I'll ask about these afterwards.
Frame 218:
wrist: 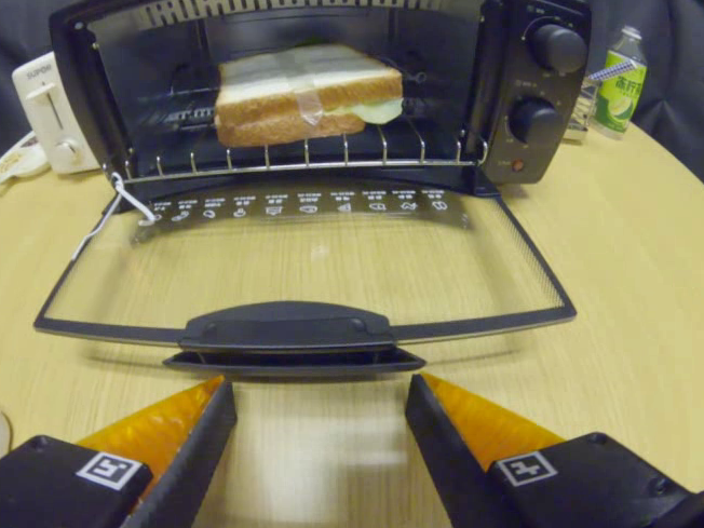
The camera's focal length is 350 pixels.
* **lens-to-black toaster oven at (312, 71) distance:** 18 cm
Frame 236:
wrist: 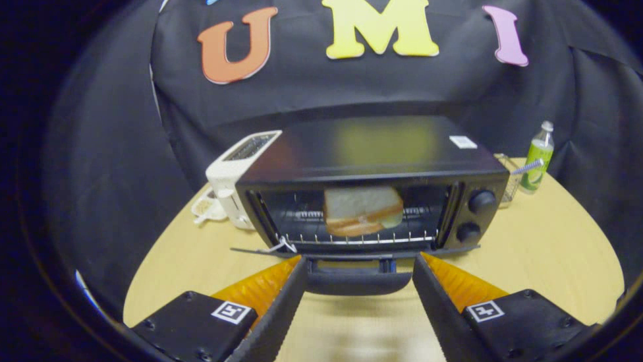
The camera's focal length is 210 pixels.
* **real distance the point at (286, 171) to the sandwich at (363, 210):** 11 cm
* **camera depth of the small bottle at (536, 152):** 29 cm
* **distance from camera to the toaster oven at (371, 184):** 21 cm
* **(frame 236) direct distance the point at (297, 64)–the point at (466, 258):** 74 cm
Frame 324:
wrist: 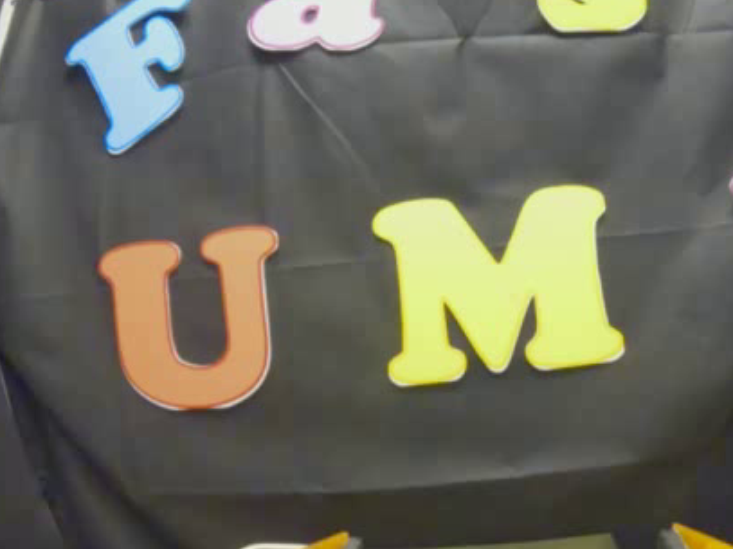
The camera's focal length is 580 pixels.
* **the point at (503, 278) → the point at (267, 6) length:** 73 cm
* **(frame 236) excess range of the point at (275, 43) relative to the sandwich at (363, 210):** 29 cm
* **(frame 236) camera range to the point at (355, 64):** 57 cm
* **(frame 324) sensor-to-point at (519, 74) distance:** 88 cm
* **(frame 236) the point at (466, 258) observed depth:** 26 cm
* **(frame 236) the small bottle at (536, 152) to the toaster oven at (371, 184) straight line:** 45 cm
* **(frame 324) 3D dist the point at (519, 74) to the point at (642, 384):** 61 cm
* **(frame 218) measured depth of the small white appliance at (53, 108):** 20 cm
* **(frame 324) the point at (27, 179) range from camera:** 104 cm
